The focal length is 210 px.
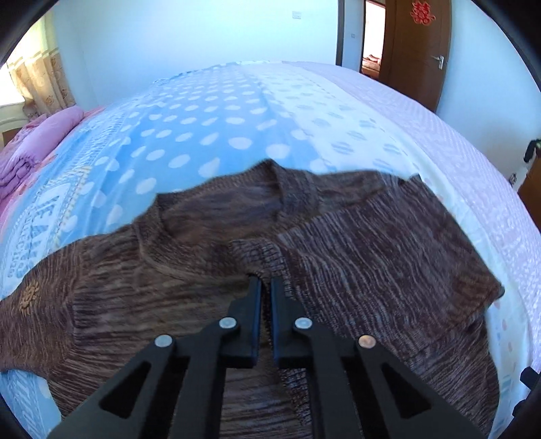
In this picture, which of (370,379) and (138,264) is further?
(138,264)

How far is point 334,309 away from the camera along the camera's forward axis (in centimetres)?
11.5

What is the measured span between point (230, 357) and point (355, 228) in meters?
0.132

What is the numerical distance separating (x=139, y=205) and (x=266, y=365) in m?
0.212

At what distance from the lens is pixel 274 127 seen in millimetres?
277

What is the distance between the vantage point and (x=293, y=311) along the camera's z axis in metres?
0.085

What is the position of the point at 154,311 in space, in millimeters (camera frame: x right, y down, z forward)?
(-81, 60, 129)

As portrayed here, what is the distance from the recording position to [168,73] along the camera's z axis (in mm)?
1320

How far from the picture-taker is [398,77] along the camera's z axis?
1495 millimetres

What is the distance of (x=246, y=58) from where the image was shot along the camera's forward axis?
1.406 meters

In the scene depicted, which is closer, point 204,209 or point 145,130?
point 204,209

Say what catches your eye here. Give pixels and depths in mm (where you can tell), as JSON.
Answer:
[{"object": "bed", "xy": [220, 119], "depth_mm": 317}, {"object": "brown door", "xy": [416, 50]}, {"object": "brown knitted sweater", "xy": [169, 303], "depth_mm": 133}]

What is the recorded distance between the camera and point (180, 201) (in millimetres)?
190

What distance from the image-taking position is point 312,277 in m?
0.127

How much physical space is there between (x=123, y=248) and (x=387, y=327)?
0.228 meters

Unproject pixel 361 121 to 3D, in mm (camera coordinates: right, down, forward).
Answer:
(174, -197, 305)

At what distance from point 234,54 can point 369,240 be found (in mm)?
2030
